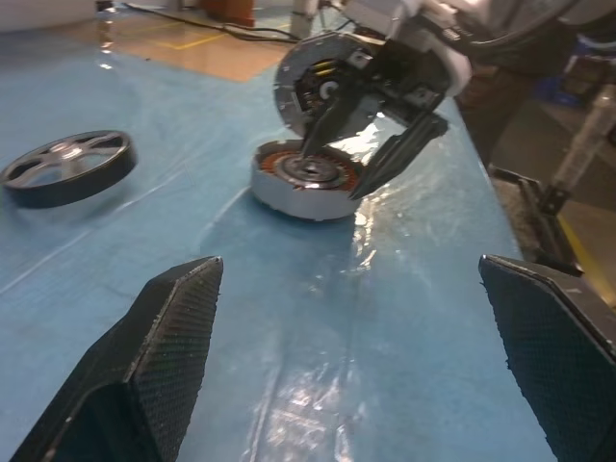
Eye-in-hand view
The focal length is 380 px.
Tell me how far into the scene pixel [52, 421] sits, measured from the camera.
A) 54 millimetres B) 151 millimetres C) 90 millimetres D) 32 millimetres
A
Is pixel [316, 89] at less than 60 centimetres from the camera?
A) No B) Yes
B
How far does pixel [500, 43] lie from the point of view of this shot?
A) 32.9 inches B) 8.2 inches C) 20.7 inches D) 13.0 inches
B
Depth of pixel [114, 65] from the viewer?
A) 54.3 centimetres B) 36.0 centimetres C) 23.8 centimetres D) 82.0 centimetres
A
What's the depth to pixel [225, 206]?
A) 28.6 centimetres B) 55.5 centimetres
A
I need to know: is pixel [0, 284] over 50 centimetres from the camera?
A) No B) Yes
A
